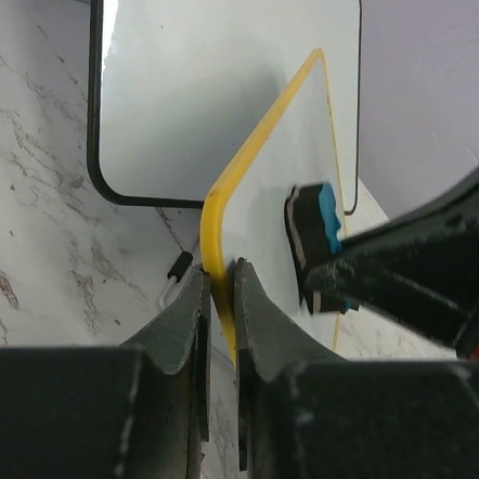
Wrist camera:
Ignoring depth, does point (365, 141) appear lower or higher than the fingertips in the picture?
higher

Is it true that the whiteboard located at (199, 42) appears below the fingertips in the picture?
no

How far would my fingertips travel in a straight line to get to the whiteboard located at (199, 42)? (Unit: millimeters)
212mm

